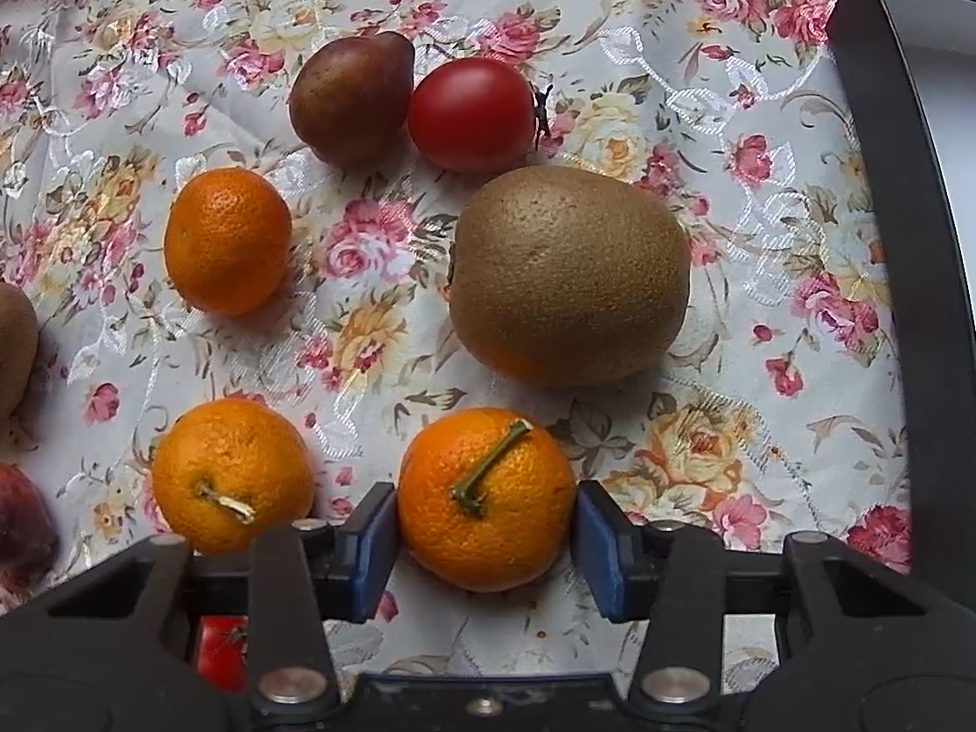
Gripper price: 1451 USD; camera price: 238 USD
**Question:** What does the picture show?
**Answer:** A black gripper holds an orange citrus fruit above a flowery cloth with other fruits and tomatoes around it.

**Question:** How far is the stemmed mandarin at <486, 498> from me, looking through this camera?
**Answer:** 4.6 inches

**Question:** will need to grip the large kiwi at <569, 275>, how wide is it
**Answer:** 2.0 inches

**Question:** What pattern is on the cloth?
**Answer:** It has a floral pattern with pink and yellow flowers on a pale background.

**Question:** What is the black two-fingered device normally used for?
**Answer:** Gripping and picking up objects

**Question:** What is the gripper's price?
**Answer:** 1451 USD

**Question:** Which is further off, the black-rimmed white tray at <900, 290> or the large kiwi at <569, 275>?
**Answer:** the black-rimmed white tray

**Question:** distance the large kiwi at <569, 275> and the red tomato at <471, 113>
**Answer:** 2.3 inches

